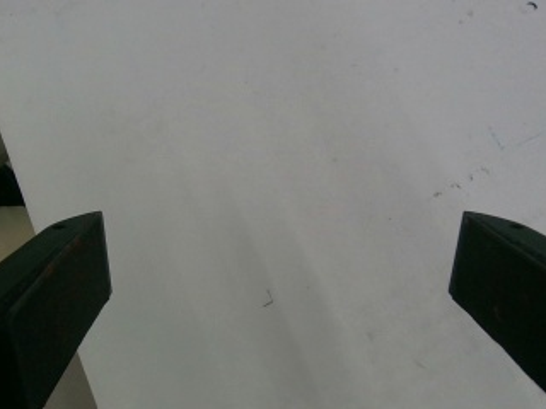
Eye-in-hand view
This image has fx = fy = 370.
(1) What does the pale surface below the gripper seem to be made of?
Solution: Possibly painted or laminated board
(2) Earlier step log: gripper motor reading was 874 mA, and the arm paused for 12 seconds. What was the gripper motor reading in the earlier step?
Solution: The gripper motor reading was 874 mA.
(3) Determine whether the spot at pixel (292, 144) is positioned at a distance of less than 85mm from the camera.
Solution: no
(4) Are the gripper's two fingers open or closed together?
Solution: The gripper's two fingers are open, with a wide gap between them.
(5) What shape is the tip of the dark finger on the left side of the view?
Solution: Angular and wedge-like
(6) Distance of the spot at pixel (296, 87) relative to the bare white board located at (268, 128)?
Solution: 30mm or so.
